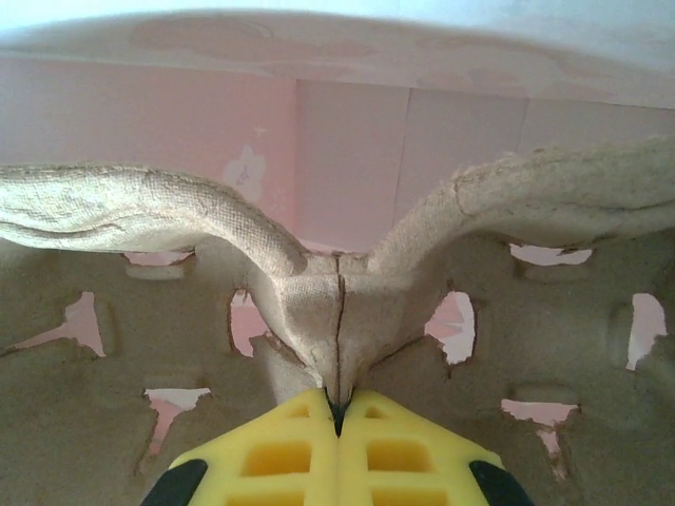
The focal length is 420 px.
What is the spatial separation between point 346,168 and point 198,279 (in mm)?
168

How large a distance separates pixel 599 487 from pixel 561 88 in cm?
18.6

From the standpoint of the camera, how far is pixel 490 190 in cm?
7.6

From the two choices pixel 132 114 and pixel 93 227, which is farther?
pixel 132 114

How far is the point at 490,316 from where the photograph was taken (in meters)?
0.111

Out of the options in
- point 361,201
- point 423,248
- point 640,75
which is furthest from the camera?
point 361,201

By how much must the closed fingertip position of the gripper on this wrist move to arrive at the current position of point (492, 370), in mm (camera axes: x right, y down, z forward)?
(42, -4, 21)

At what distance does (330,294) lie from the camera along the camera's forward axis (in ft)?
0.284

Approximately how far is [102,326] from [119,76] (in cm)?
24.4

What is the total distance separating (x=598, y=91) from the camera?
0.677 feet

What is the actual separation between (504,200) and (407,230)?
0.019 metres

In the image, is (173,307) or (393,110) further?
(393,110)

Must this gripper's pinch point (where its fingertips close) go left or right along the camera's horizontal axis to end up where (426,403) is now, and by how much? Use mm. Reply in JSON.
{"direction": "right", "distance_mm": 23}

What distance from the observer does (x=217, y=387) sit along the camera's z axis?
12.6 centimetres

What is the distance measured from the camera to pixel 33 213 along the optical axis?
0.086m

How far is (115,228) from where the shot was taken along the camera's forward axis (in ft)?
0.300

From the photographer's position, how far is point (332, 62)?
9.61 inches

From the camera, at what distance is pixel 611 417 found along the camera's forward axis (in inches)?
4.48

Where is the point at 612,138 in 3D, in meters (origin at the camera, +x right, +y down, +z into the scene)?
(0.142, -0.062, 0.213)

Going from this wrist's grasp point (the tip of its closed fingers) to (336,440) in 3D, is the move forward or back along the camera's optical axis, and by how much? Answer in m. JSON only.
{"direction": "back", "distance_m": 0.024}

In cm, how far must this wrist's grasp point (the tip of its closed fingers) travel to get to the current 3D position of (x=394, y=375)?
1.8

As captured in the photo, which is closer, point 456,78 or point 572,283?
point 572,283

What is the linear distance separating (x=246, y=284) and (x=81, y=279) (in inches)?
1.95

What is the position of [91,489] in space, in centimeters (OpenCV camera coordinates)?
(-7.0, 6.6, 11.7)

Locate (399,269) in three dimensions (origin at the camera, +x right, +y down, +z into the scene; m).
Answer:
(0.013, 0.002, 0.085)

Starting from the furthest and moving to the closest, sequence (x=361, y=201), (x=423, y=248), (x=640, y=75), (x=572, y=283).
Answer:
(x=361, y=201) > (x=640, y=75) > (x=572, y=283) > (x=423, y=248)
